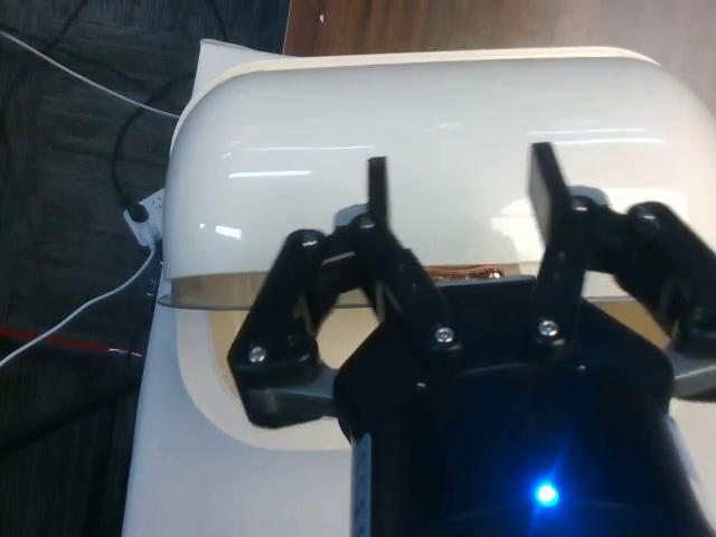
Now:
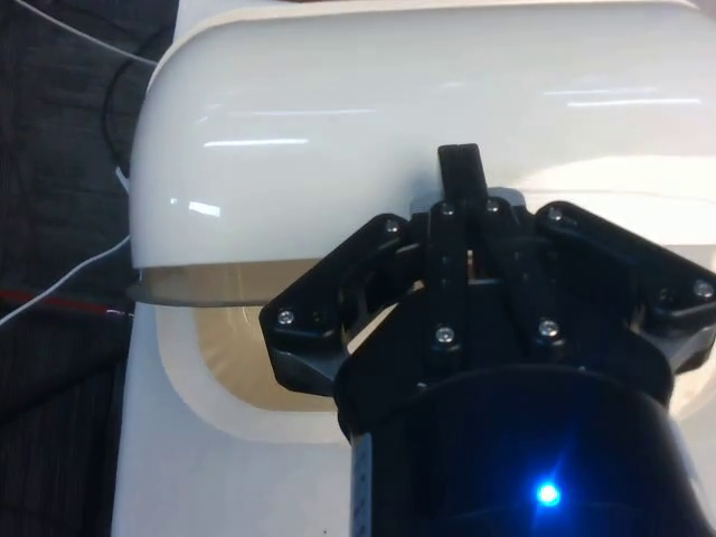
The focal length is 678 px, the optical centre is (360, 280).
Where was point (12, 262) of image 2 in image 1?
[19, 301]
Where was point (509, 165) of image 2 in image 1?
[492, 194]
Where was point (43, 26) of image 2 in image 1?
[58, 76]
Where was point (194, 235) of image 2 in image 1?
[219, 253]
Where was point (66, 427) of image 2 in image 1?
[66, 465]
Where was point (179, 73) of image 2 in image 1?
[208, 116]
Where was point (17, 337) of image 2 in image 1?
[21, 374]
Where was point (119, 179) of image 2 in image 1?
[126, 222]
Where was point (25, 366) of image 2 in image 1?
[27, 403]
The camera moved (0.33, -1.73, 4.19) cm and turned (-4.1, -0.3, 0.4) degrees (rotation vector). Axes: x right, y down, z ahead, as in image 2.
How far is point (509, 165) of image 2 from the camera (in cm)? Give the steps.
Same point in image 1: (492, 194)
Lens distortion: small
Without the rotation = (492, 194) rotated by (4.1, 0.3, -0.4) degrees = (496, 143)
Disparity in y = 143 - 165 = -22 px
Pixels from centre = 143 - 280 = -137 px
Depth = (focal length * move down - pixels from centre * move ahead) / disparity = (678 * (-1.73) - (-137) * 4.19) / (-22) = (-1172.94 - (-574.03)) / (-22) = -598.91 / (-22) = 27.2 cm
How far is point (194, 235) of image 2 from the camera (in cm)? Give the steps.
Same point in image 1: (219, 253)
Lens distortion: small
Without the rotation = (219, 253) rotated by (4.1, 0.3, -0.4) degrees = (222, 205)
Disparity in y = 205 - 235 = -30 px
Pixels from centre = 205 - 280 = -75 px
Depth = (focal length * move down - pixels from centre * move ahead) / disparity = (678 * (-1.73) - (-75) * 4.19) / (-30) = (-1172.94 - (-314.25)) / (-30) = -858.69 / (-30) = 28.6 cm
